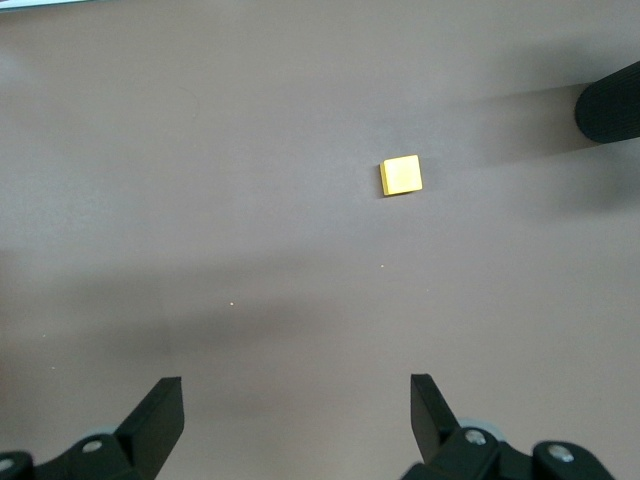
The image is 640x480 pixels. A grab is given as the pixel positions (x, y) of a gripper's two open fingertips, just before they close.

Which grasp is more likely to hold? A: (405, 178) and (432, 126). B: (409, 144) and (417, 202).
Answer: B

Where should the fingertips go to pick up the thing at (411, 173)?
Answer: [[375, 180], [421, 172]]

